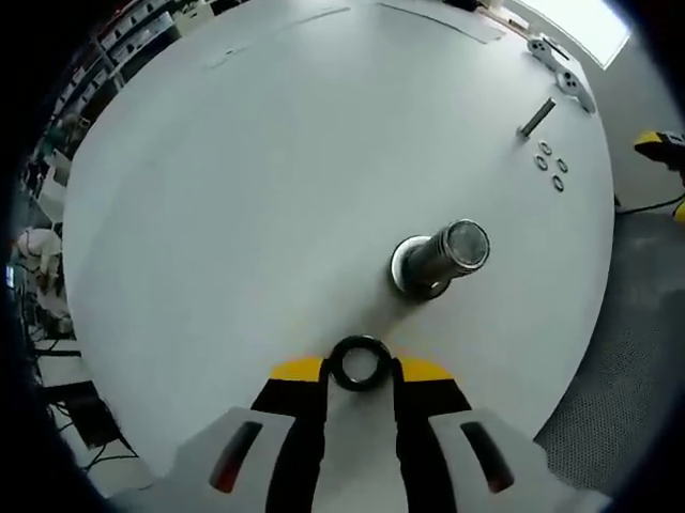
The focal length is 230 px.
<question>Where in the image do you see a thick metal threaded stud, and how far from the camera (in cm)? Write 'None' for anything that's not in the picture.</question>
<answer>column 440, row 260, 7.5 centimeters</answer>
